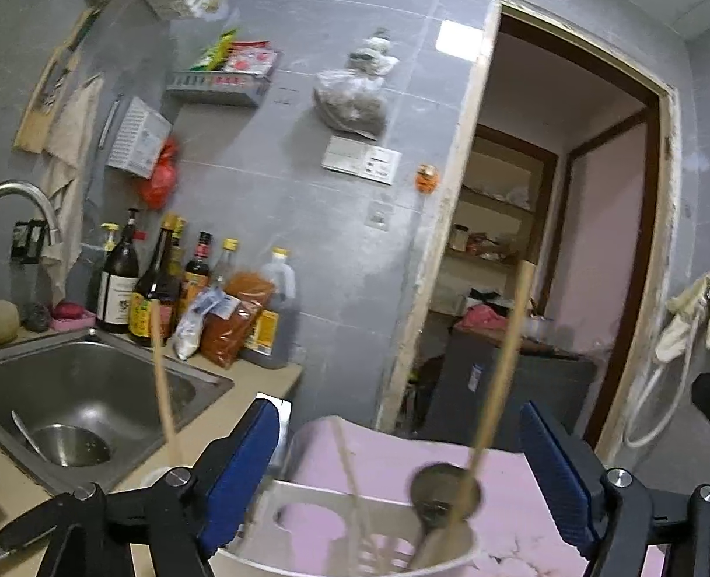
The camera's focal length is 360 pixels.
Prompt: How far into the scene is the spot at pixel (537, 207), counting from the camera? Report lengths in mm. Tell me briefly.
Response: Maybe 1988 mm.

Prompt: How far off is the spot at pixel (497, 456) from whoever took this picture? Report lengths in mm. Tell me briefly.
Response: I'd say 505 mm.

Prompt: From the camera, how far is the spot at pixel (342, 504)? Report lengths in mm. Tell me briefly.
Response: About 191 mm from the camera.

